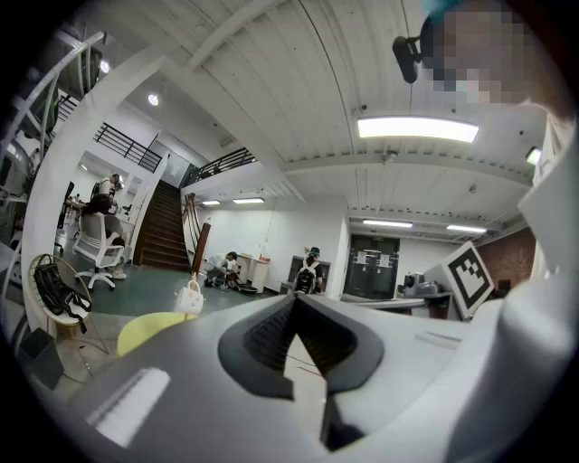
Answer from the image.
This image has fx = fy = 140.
What depth would a depth sensor at the camera report for the handbag located at (189,297) in metres? Leave out the unit.
Answer:
0.41
How far away does the point at (286,250) sit from the point where this was shot in metres? Leave out the unit.
Answer:
3.28
